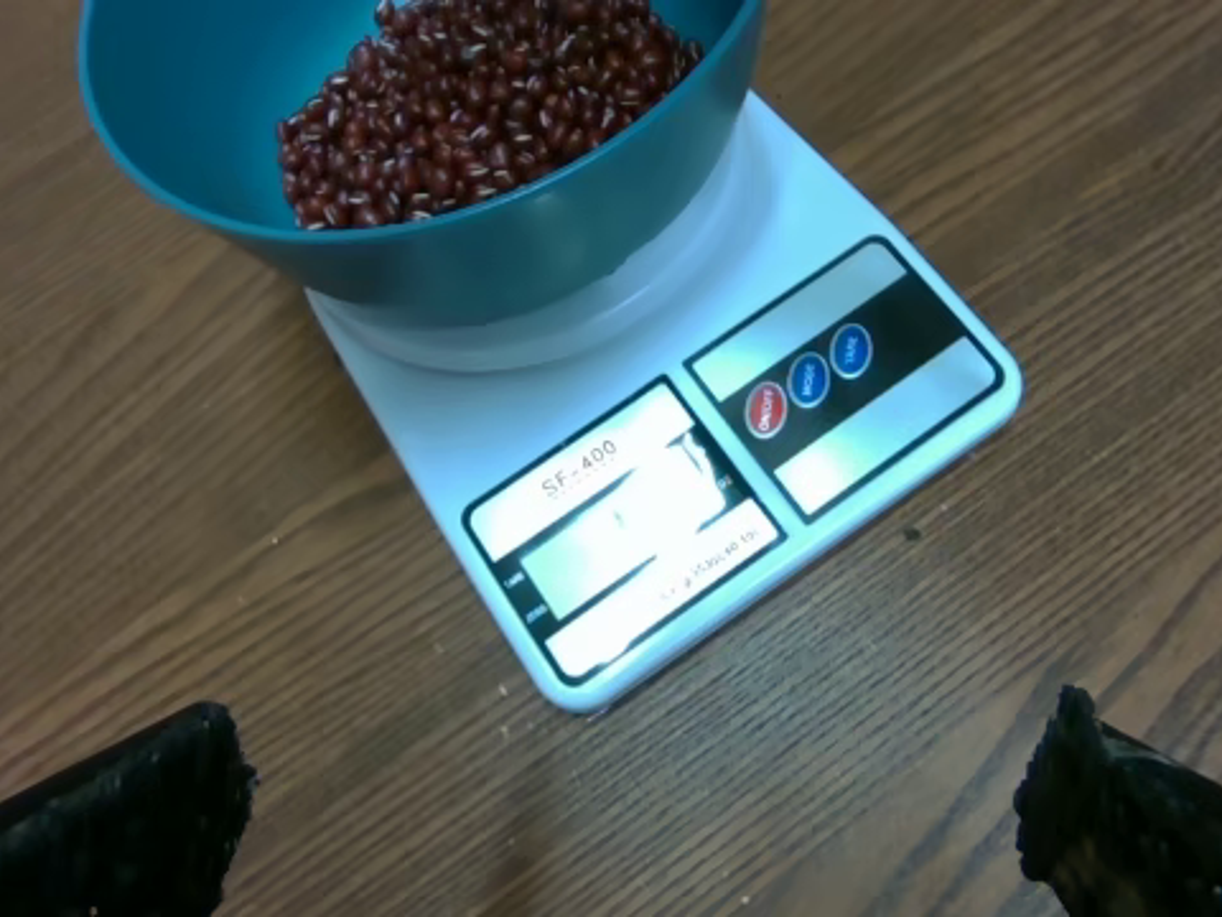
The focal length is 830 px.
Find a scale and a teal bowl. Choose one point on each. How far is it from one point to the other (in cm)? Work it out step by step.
Scale: at (658, 434), depth ≈ 22.3 cm
Teal bowl: at (199, 67), depth ≈ 22.3 cm
Difference across the image ≈ 16.0 cm
Depth difference = 22.3 - 22.3 = 0.0 cm
Distance = sqrt(difference across the image^2 + depth difference^2) = sqrt(16.0^2 + 0.0^2) = 16.0 cm
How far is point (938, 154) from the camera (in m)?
0.268
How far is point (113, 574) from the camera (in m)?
0.255
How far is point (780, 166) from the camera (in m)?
0.248
